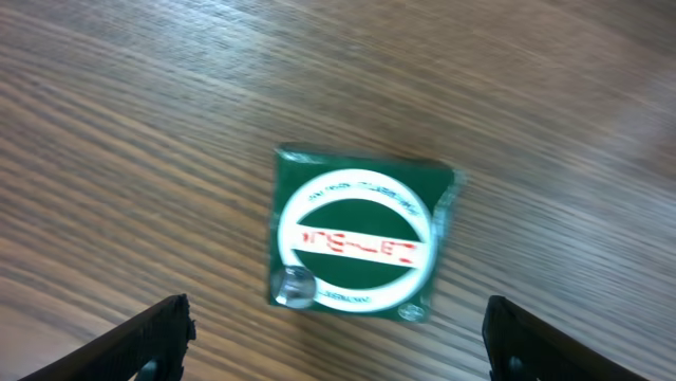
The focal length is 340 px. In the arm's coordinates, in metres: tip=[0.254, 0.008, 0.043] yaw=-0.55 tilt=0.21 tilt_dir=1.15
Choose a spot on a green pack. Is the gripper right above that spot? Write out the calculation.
Green pack: at (360, 222)
Spot straight below the gripper: (340, 251)
Offset right in the image ≈ 0.008 m
Offset up in the image ≈ 0.012 m
Image right, in the arm's axes = (cos(yaw), sin(yaw)) = (cos(-0.55), sin(-0.55)) = (0.853, -0.523)
Image up, in the arm's axes = (-sin(yaw), cos(yaw)) = (0.523, 0.853)
Move = offset right × image right + offset up × image up = 0.008 × (0.853, -0.523) + 0.012 × (0.523, 0.853) = (0.013, 0.006) m
Goal = tip + move = (0.254, 0.008) + (0.013, 0.006) = (0.267, 0.014) m
Length of the move = √(0.013² + 0.006²) = 0.014 m
Lined up (within 0.02 m)? 0.014 < 0.02, so yes
